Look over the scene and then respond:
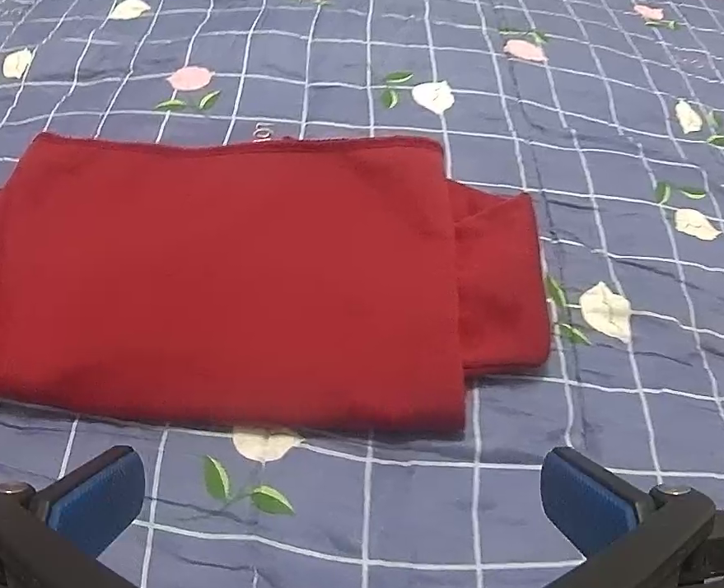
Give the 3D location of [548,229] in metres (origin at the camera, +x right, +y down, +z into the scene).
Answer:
(0.165, -0.057, 0.527)

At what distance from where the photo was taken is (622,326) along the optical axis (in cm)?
46.8

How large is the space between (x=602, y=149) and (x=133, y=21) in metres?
0.597

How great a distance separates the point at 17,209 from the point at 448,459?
16.44 inches

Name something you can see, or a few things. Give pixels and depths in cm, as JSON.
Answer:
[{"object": "folded red garment", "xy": [221, 282], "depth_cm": 46.0}]

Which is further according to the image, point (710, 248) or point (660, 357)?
point (710, 248)

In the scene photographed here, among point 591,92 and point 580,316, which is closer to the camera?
point 580,316

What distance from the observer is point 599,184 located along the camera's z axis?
56.3 centimetres

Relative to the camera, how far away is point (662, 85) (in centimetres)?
66.7

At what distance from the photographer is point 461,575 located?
35.3 centimetres

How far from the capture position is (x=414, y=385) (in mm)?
401

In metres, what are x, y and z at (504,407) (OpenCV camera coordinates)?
(0.101, 0.080, 0.423)

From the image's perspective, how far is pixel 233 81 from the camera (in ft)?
2.103

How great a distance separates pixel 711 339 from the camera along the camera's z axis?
46.4 cm

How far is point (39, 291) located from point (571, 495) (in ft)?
1.420

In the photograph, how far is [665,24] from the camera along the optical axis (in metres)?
0.763

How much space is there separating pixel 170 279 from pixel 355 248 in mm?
144

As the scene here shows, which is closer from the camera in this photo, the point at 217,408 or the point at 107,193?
the point at 217,408
